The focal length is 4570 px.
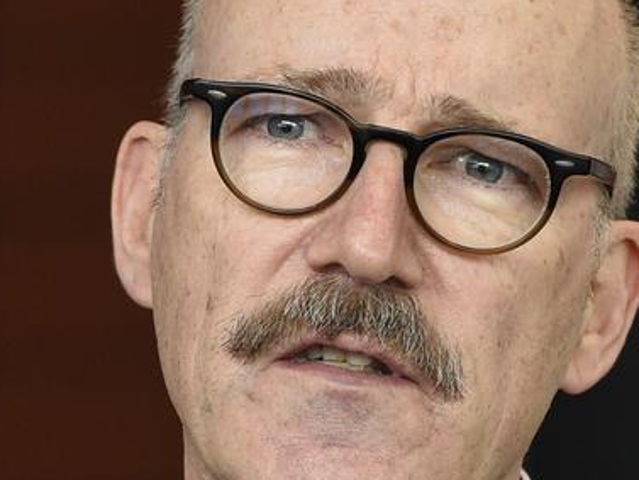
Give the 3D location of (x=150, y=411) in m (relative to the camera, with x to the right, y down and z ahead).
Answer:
(-0.45, 0.45, 12.07)

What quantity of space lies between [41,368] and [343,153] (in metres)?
7.56

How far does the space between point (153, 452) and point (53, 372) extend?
376 millimetres

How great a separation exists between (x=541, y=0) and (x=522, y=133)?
19 cm

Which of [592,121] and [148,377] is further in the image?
[148,377]

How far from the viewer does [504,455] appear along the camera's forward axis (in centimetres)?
479

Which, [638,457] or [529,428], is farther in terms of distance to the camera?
[638,457]

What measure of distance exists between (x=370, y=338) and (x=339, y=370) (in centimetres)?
5

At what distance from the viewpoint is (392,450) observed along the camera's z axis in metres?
4.56

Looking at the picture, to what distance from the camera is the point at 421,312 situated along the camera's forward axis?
456 centimetres

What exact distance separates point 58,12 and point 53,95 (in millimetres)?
221

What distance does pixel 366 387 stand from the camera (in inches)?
179

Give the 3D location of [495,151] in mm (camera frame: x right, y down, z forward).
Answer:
(183, -91, 4729)

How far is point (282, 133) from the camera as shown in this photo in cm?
472

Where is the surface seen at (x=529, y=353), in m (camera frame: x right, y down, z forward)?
(0.22, 0.12, 4.81)

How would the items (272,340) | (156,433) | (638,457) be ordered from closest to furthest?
(272,340), (638,457), (156,433)

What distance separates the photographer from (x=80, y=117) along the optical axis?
1209 cm

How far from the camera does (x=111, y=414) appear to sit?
12129mm

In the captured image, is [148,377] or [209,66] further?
[148,377]

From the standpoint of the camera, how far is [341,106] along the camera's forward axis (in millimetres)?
4645

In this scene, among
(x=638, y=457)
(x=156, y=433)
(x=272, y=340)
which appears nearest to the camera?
(x=272, y=340)

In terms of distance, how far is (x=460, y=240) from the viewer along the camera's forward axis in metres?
4.65

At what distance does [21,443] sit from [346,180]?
25.1 feet
